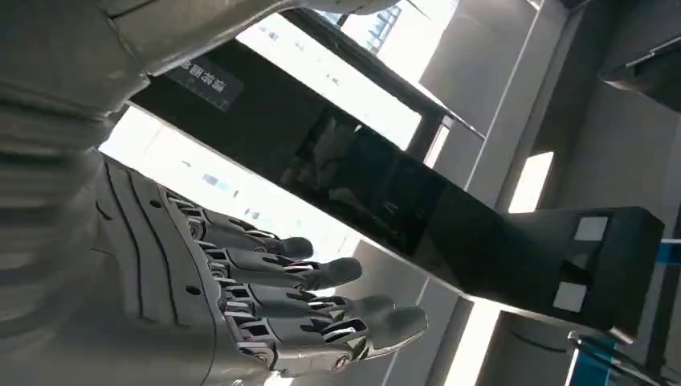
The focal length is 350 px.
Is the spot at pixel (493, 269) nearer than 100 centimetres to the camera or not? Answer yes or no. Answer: Yes
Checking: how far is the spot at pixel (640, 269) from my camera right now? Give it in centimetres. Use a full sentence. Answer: Measured from the camera, the spot at pixel (640, 269) is 41 centimetres away.
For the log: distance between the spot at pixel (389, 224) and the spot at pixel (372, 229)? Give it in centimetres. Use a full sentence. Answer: The vector from the spot at pixel (389, 224) to the spot at pixel (372, 229) has a length of 3 centimetres.
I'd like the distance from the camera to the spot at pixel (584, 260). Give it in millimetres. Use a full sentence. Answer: Seen from the camera, the spot at pixel (584, 260) lies at a depth of 441 millimetres.
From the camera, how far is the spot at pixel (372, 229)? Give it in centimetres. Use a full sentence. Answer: The camera sees the spot at pixel (372, 229) at a depth of 52 centimetres.
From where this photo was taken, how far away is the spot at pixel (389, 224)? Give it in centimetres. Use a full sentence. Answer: Along the camera's viewing axis, the spot at pixel (389, 224) is 53 centimetres out.
